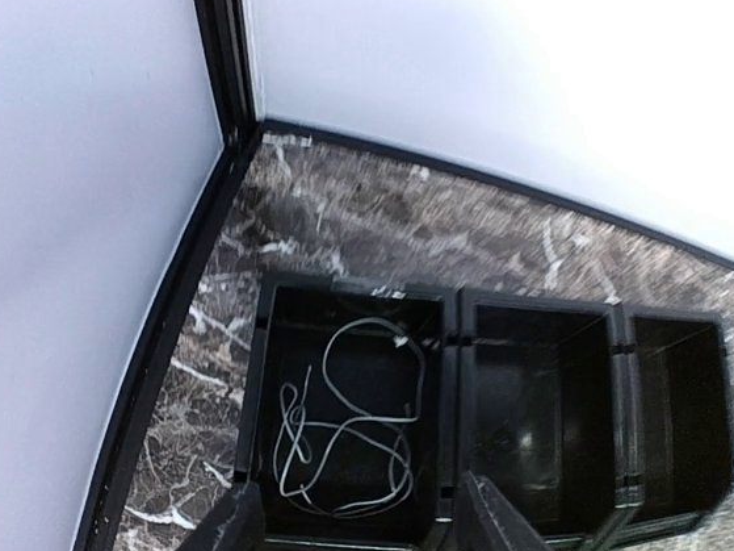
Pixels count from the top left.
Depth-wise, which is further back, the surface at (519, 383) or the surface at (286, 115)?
The surface at (286, 115) is further away.
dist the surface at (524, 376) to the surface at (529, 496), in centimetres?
That's roughly 9.5 centimeters.
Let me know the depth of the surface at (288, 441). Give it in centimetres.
It's roughly 30.0 centimeters from the lens.
